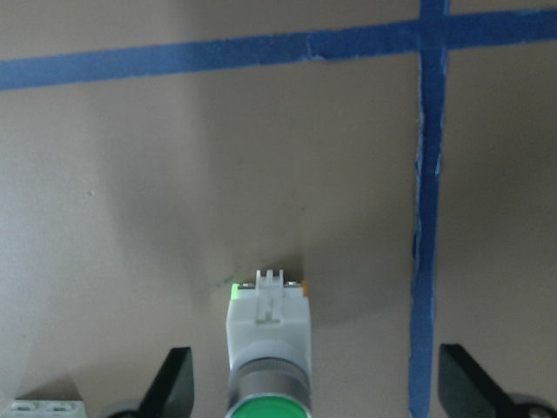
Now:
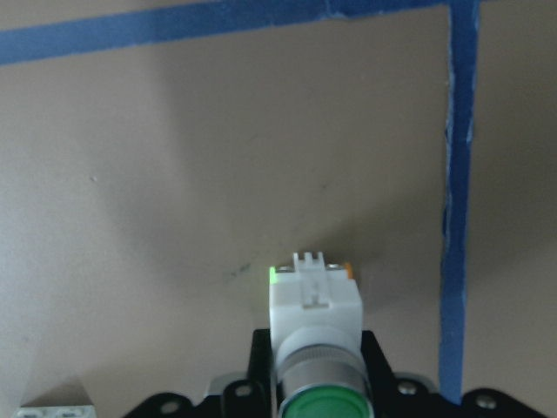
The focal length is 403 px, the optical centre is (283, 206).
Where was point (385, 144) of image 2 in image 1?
[360, 173]
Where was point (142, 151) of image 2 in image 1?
[136, 170]
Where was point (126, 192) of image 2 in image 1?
[121, 207]
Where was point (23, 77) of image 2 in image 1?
[31, 100]
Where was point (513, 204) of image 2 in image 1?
[477, 232]
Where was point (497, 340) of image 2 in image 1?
hidden
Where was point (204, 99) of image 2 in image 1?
[194, 127]
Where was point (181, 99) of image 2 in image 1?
[173, 126]
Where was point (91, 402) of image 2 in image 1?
[81, 398]
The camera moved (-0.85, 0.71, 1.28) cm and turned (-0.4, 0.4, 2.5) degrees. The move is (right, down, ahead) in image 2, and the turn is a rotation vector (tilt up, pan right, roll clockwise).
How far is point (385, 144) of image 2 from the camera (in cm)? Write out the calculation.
In image 1: (360, 173)
Lens distortion: small
With the camera's turn undone = (360, 173) rotated by (0.4, -0.4, -2.5) degrees = (356, 167)
Parallax in x = 356 - 385 = -29 px
Pixels from centre = 356 - 283 = 73 px
Depth = (focal length × move right - pixels from centre × move ahead) / parallax = (403 × (-0.85) - 73 × 1.28) / (-29) = (-342.55 - 93.44) / (-29) = -435.99 / (-29) = 15.0 cm
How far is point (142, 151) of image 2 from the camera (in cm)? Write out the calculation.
In image 1: (136, 170)
Lens distortion: small
With the camera's turn undone = (136, 170) rotated by (0.4, -0.4, -2.5) degrees = (131, 174)
Parallax in y = 174 - 151 = 23 px
Pixels from centre = 174 - 206 = -32 px
Depth = (focal length × move down - pixels from centre × move ahead) / parallax = (403 × 0.71 - (-32) × 1.28) / 23 = (286.13 - (-40.96)) / 23 = 327.09 / 23 = 14.2 cm
